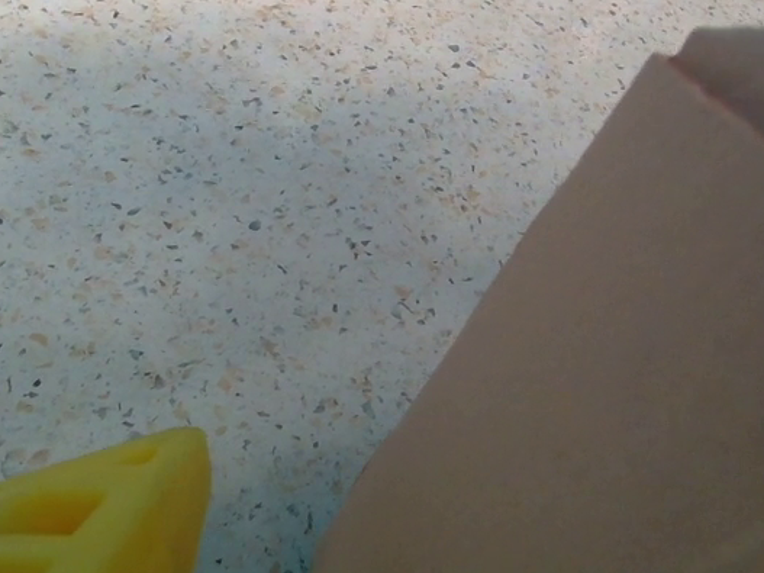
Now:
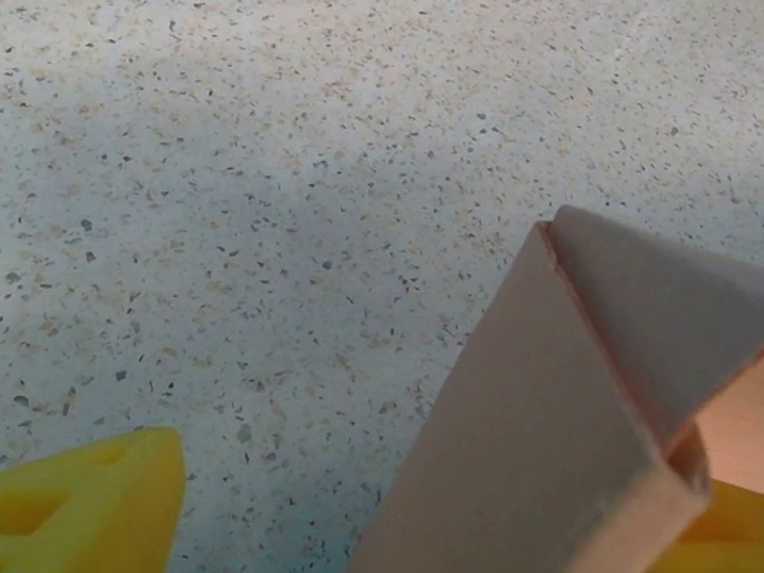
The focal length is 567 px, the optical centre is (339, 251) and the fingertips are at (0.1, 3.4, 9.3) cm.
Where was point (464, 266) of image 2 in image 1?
[429, 226]
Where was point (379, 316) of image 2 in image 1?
[319, 289]
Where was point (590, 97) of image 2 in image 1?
[584, 29]
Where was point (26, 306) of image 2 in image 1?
out of view
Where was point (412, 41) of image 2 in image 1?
out of view
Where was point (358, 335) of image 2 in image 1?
[291, 313]
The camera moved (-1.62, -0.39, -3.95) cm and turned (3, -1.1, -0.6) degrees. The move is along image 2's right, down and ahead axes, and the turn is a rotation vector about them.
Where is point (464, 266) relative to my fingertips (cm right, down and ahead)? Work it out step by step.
In image 1: (429, 226)
Lens distortion: small
With the camera's turn undone = (429, 226) rotated by (-3, 1.1, 0.6) degrees = (440, 257)
Parallax in x = 440 - 464 = -24 px
Pixels from centre = 440 - 339 = 101 px
Depth = (focal length × move right - pixels from centre × move ahead) / parallax = (567 × (-1.62) - 101 × (-3.95)) / (-24) = (-918.54 - (-398.95)) / (-24) = -519.59 / (-24) = 21.6 cm
Right of the camera = (x - centre x) × depth / focal length = (464 - 339) × 21.6 / 567 = 4.8 cm
Down from the camera = (y - centre y) × depth / focal length = (266 - 251) × 21.6 / 567 = 0.6 cm
From the fingertips = (right, down, depth) - fingertips = (4.8, 0.6, 21.6) - (0.1, 3.4, 9.3) = (4.7, -2.8, 12.3) cm
Between the fingers? no
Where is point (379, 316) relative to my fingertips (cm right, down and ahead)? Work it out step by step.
In image 1: (319, 289)
Lens distortion: small
With the camera's turn undone = (319, 289) rotated by (-3, 1.1, 0.6) degrees = (329, 319)
Parallax in x = 329 - 379 = -50 px
Pixels from centre = 329 - 339 = -10 px
Depth = (focal length × move right - pixels from centre × move ahead) / parallax = (567 × (-1.62) - (-10) × (-3.95)) / (-50) = (-918.54 - 39.5) / (-50) = -958.04 / (-50) = 19.2 cm
Right of the camera = (x - centre x) × depth / focal length = (379 - 339) × 19.2 / 567 = 1.4 cm
Down from the camera = (y - centre y) × depth / focal length = (316 - 251) × 19.2 / 567 = 2.2 cm
From the fingertips = (right, down, depth) - fingertips = (1.4, 2.2, 19.2) - (0.1, 3.4, 9.3) = (1.3, -1.2, 9.9) cm
Between the fingers? no
